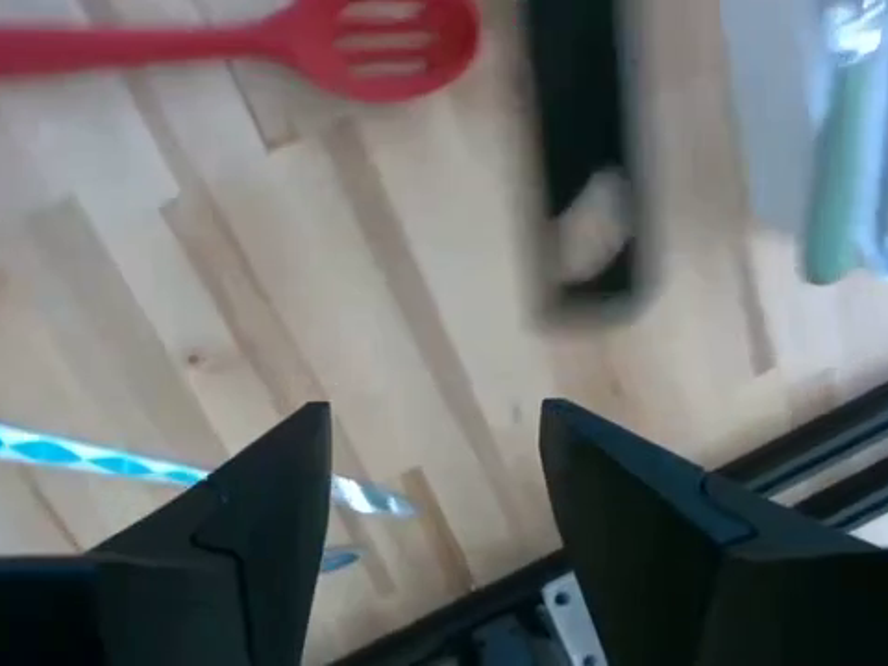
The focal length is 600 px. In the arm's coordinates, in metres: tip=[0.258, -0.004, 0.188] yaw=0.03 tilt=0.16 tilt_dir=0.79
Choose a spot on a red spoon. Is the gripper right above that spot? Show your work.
Red spoon: at (383, 49)
Spot straight below the gripper: (365, 267)
Error right in the picture ~ 0.008 m
Error up in the picture ~ 0.100 m
Picture right, in the arm's axes = (cos(yaw), sin(yaw)) = (cos(0.03), sin(0.03)) = (1.000, 0.030)
Picture up, in the arm's axes = (-sin(yaw), cos(yaw)) = (-0.030, 1.000)
Move = error right * picture right + error up * picture up = 0.008 * (1.000, 0.030) + 0.100 * (-0.030, 1.000) = (0.005, 0.100) m
Target = tip + move = (0.258, -0.004) + (0.005, 0.100) = (0.263, 0.096) m
Distance to move = sqrt(0.005**2 + 0.100**2) = 0.100 m
Lined up (within 0.02 m)? 0.100 >= 0.02, so no
